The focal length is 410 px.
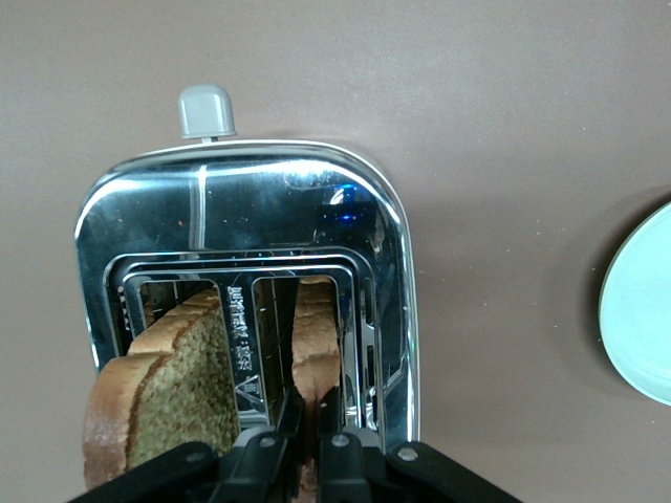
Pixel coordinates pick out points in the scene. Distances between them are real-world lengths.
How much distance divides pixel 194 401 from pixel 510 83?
30.9cm

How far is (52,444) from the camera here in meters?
0.432

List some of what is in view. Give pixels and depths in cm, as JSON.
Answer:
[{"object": "thinner-looking slice", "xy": [316, 335], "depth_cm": 16.7}]

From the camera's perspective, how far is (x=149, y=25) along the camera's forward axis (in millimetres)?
318

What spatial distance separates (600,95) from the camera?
1.014 ft

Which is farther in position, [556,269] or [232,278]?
[556,269]

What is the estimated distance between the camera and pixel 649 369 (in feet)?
1.163

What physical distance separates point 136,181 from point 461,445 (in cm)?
37.8

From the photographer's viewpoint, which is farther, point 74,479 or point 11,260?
point 74,479

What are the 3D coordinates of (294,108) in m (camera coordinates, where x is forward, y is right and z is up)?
(0.327, -0.036, 0.119)

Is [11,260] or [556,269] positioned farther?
[11,260]

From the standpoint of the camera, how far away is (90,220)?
17.2 cm

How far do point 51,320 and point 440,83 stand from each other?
418mm

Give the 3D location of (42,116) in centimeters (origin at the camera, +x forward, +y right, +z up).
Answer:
(34.3, -25.2, 11.9)

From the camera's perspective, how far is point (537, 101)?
12.32 inches

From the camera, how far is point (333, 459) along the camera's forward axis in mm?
108

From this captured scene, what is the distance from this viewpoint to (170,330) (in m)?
0.179

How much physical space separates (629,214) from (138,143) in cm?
41.3
